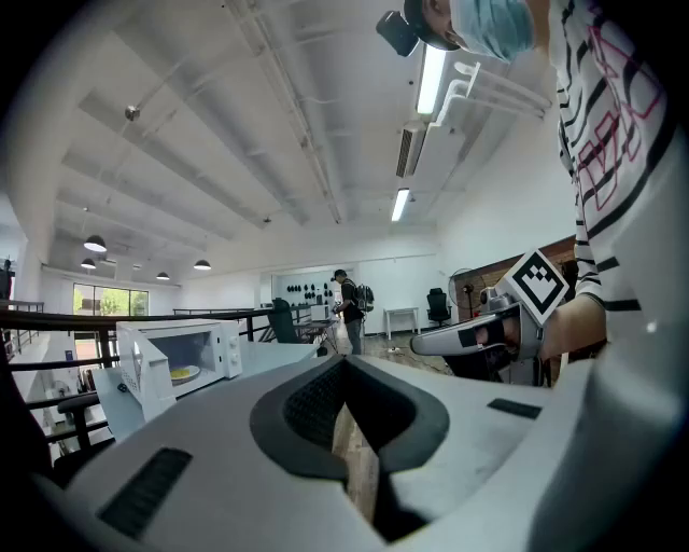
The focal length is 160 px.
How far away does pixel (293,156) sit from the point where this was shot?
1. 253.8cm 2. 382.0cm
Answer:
1.
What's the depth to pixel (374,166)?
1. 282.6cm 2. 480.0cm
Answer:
1.
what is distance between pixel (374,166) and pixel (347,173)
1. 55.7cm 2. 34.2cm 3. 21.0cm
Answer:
1.
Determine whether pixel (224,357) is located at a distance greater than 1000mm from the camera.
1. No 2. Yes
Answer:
1.
